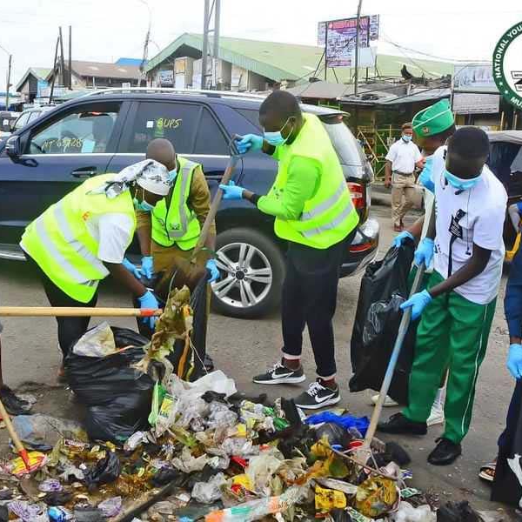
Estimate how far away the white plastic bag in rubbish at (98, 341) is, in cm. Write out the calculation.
Endpoints: (72, 352), (114, 335)
Actual size ≈ 24.5 cm
Size in pixels = √((114 - 72)² + (352 - 335)²) = 45 px
Focal length ≈ 650 px
Depth = focal length × actual size / size in pixels = 650 × 24.5 / 45 = 353.9 cm
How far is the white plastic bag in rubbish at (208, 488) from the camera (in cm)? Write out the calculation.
Endpoints: (191, 496), (226, 481)
Actual size ≈ 17.7 cm
Size in pixels = √((226 - 191)² + (496 - 481)²) = 38 px
Depth = focal length × actual size / size in pixels = 650 × 17.7 / 38 = 302.8 cm
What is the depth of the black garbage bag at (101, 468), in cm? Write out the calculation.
Endpoints: (119, 455), (88, 487)
Actual size ≈ 21.1 cm
Size in pixels = √((119 - 88)² + (487 - 455)²) = 45 px
Depth = focal length × actual size / size in pixels = 650 × 21.1 / 45 = 304.8 cm
